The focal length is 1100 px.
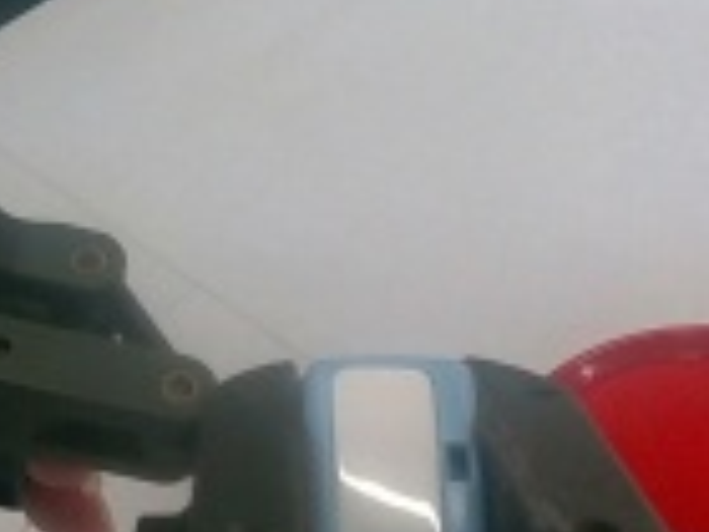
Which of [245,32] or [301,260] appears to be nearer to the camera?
[301,260]

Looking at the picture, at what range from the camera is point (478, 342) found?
10.57 inches

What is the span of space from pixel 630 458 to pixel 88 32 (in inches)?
13.02

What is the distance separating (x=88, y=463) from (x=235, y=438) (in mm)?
62

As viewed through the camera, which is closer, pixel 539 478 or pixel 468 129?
pixel 539 478

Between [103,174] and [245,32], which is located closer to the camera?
[103,174]

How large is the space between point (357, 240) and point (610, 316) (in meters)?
0.079

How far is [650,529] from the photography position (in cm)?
7.5

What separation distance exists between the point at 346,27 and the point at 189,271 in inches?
5.25

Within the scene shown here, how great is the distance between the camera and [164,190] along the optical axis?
0.360 m

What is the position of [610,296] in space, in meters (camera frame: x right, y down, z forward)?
(0.061, 0.008, 0.269)

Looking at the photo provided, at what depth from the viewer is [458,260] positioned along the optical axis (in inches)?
11.60

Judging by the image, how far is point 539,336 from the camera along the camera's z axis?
26.5 centimetres

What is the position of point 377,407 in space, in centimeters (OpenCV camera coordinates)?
(0.2, 1.2, 9.4)

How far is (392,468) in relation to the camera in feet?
0.295

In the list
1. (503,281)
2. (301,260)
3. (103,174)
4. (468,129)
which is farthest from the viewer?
(103,174)

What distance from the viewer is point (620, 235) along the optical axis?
28.6 cm

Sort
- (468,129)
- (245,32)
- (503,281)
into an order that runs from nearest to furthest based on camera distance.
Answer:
(503,281), (468,129), (245,32)

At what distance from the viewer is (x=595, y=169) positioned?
31.0 centimetres

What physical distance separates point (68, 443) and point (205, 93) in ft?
0.900

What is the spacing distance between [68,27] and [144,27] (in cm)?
4.2

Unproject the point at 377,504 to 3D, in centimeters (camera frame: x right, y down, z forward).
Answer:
(0.2, 1.9, 8.8)

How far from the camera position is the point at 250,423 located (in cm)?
9.2
